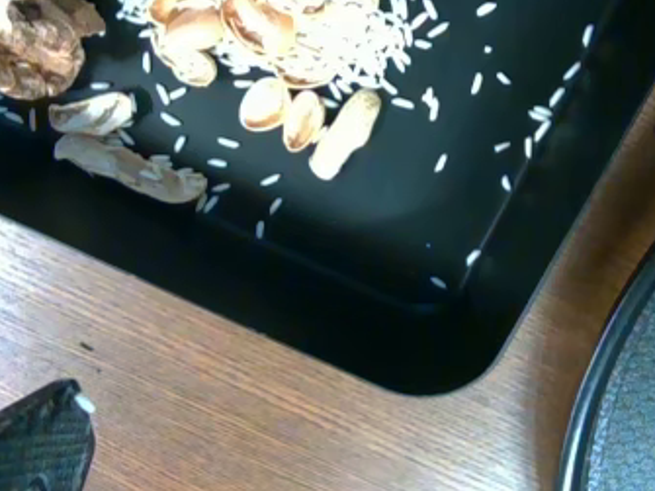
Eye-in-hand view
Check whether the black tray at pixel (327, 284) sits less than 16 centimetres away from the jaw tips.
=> Yes.
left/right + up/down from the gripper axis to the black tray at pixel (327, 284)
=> 2.5 centimetres left; 5.3 centimetres down.
